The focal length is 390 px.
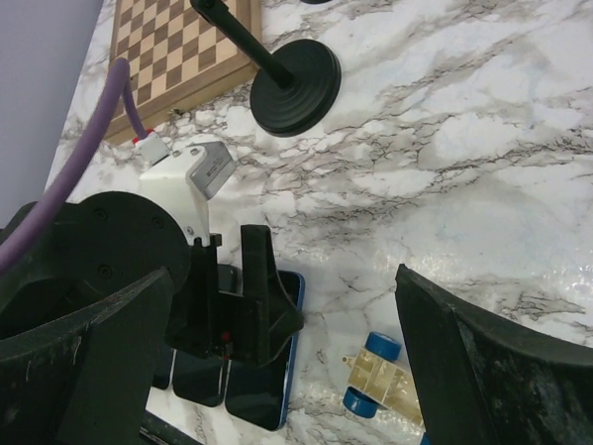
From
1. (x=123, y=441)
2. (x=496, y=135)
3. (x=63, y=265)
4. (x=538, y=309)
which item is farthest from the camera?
(x=496, y=135)

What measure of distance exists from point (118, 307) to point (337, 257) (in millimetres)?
272

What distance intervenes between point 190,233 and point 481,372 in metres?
0.225

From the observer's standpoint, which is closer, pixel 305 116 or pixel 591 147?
pixel 591 147

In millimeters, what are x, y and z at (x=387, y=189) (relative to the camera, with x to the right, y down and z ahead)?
(83, -30, 353)

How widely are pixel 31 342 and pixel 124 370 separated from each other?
0.031 metres

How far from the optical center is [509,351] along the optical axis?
0.234ft

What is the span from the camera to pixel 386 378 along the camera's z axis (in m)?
0.293

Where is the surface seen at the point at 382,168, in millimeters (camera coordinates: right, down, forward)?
(80, -50, 361)

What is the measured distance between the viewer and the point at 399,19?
1.278ft

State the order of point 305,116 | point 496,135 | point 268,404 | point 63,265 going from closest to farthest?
point 63,265 < point 496,135 < point 268,404 < point 305,116

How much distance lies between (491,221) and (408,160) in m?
0.090

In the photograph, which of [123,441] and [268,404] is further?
[268,404]

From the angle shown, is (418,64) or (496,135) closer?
(496,135)

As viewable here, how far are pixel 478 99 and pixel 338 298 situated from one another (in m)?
0.211

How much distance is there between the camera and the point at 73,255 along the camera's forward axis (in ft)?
0.487

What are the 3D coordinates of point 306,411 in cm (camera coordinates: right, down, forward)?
(0.9, 16.9, 34.4)

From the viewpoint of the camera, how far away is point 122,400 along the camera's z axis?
0.349ft

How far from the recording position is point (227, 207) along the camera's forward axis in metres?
0.453

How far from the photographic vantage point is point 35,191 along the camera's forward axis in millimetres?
735

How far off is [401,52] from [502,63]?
9.5 centimetres

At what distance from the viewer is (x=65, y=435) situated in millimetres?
81

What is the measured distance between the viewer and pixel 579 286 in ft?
0.857
